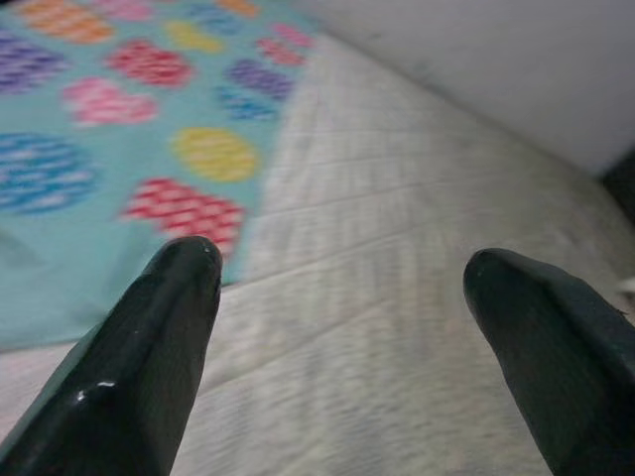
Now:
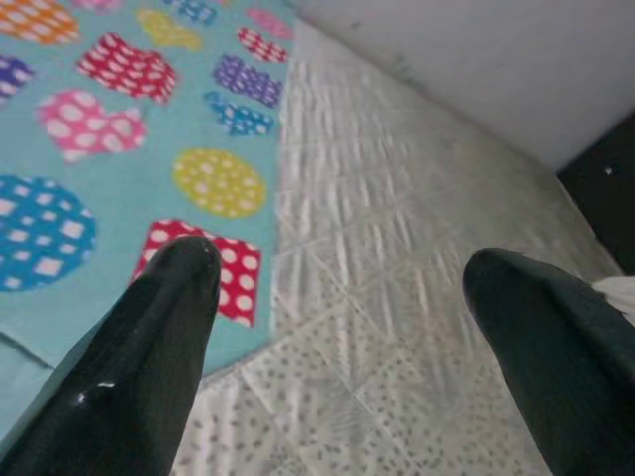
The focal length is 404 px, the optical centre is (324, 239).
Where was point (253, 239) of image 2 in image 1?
[241, 199]
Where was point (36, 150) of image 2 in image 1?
[59, 118]
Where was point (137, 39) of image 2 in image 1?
[162, 42]
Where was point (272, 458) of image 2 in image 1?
[223, 373]
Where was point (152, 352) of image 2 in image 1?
on the gripper
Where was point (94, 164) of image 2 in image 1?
[106, 131]
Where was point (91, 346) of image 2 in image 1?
on the gripper
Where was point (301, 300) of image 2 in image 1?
[279, 254]
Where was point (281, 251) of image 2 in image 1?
[266, 213]
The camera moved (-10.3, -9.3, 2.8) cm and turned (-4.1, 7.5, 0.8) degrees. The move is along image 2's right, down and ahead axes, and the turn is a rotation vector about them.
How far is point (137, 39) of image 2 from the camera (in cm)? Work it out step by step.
Match in image 1: (162, 42)
Lens distortion: small
Without the rotation = (162, 42) rotated by (4.1, -7.5, -0.8) degrees = (85, -7)
Disparity in x = 85 - 137 = -52 px
Pixels from centre = 85 - 324 = -239 px
Depth = (focal length · move right - pixels from centre · move ahead) / disparity = (404 · (-10.3) - (-239) · 2.8) / (-52) = (-4161.2 - (-669.2)) / (-52) = -3492 / (-52) = 67.2 cm
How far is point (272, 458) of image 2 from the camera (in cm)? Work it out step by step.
Match in image 1: (223, 373)
Lens distortion: small
Without the rotation = (223, 373) rotated by (4.1, -7.5, -0.8) degrees = (169, 348)
Disparity in y = 348 - 458 = -110 px
Pixels from centre = 348 - 239 = 109 px
Depth = (focal length · move down - pixels from centre · move ahead) / disparity = (404 · (-9.3) - 109 · 2.8) / (-110) = (-3757.2 - 305.2) / (-110) = -4062.4 / (-110) = 36.9 cm
